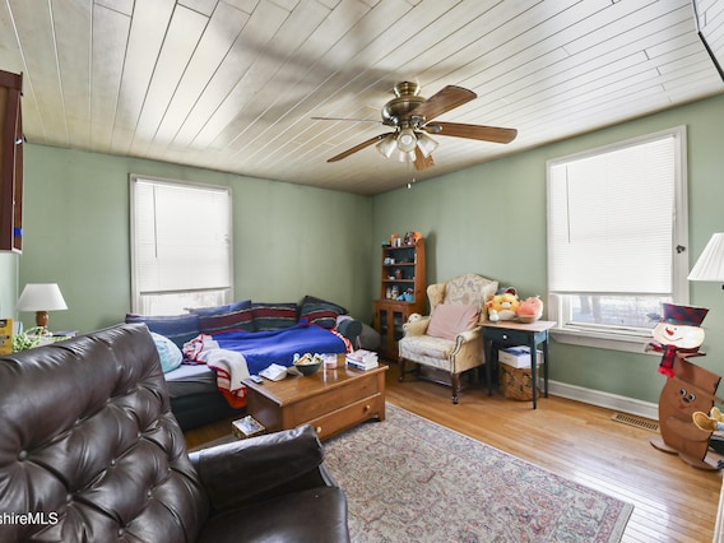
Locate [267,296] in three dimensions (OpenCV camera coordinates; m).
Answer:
(-1.23, 0.33, 4.37)

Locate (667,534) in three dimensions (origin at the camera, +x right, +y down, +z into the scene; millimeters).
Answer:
(1427, 1228, 1502)

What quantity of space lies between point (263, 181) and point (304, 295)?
1.61 m

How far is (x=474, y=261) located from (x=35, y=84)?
393 cm

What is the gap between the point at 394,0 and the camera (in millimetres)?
1441

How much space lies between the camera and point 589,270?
2.98m

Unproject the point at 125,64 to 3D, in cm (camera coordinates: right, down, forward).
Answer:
(-132, -116, 189)

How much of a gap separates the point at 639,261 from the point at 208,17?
3411 mm

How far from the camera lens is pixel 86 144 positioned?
3.10 metres

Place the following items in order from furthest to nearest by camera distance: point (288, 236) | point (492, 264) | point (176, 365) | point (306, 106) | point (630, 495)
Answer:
point (288, 236)
point (492, 264)
point (176, 365)
point (306, 106)
point (630, 495)

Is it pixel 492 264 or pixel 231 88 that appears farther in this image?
pixel 492 264

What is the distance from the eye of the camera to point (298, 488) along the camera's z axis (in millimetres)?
1280

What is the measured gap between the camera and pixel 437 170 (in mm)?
4017

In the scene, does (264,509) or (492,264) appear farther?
(492,264)

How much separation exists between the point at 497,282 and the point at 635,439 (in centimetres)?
176

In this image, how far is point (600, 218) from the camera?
2.91m

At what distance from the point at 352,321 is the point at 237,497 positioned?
2.81 meters

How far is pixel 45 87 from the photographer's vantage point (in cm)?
212

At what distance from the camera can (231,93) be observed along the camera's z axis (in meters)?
2.20

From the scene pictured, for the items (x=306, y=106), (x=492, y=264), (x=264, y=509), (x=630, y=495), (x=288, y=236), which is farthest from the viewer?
(x=288, y=236)

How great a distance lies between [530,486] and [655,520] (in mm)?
553

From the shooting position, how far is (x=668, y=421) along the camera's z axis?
212 centimetres
